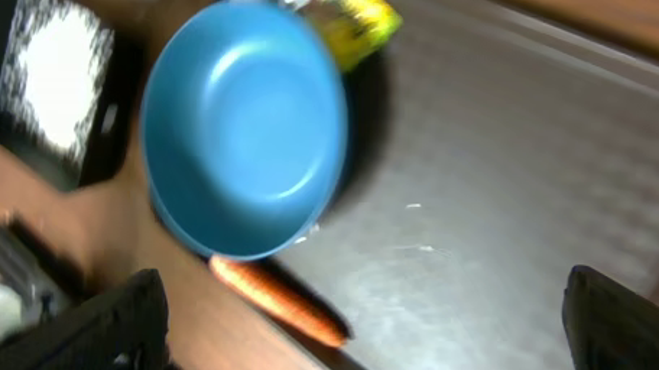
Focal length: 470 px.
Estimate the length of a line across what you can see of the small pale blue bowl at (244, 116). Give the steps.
Real size: about 20.0 cm
Opposite edges: (243, 0), (243, 259)
Apparent size = 259 - 0 = 259 px
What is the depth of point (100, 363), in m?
0.073
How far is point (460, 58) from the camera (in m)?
0.335
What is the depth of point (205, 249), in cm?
37.6
